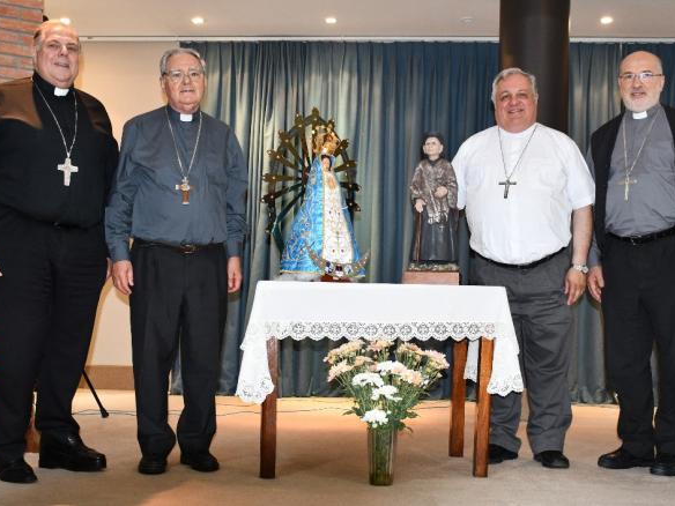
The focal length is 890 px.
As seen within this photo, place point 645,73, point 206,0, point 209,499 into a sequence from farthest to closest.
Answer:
point 206,0
point 645,73
point 209,499

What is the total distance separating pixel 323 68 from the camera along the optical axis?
7591 mm

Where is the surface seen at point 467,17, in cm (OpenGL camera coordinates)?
(102, 185, -699)

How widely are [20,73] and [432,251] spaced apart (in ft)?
7.27

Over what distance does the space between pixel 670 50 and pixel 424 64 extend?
6.77ft

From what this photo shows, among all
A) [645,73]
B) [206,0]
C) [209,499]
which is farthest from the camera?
[206,0]

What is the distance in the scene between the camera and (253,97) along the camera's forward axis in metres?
7.58

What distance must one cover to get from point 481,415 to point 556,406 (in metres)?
0.51

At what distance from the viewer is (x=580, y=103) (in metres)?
7.43

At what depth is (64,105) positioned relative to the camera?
3806mm

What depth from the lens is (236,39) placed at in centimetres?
766

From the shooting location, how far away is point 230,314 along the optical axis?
738cm

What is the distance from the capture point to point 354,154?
24.5ft

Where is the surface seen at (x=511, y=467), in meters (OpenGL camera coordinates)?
(0.78, -0.97, -4.00)

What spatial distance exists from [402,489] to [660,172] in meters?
1.85

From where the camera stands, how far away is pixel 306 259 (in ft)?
13.4

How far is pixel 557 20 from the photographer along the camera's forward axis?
5.76 meters

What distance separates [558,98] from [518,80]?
171 centimetres

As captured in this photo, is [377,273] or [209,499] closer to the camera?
[209,499]

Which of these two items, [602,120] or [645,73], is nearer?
[645,73]

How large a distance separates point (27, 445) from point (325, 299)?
152 cm

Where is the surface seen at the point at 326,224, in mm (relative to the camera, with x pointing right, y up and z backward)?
(-51, 132, -4161)

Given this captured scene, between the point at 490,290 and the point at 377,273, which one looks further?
the point at 377,273
